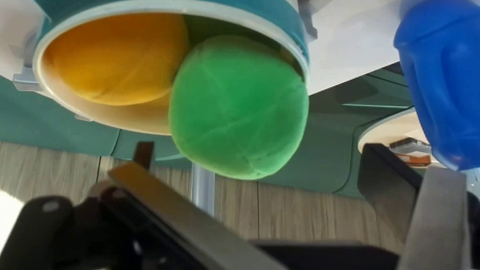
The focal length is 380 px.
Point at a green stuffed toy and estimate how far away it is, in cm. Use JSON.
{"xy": [239, 95], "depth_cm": 14.4}
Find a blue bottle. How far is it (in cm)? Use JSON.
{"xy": [446, 38], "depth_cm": 21.3}
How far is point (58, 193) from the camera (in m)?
1.883
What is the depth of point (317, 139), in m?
2.327
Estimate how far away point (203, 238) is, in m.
0.084
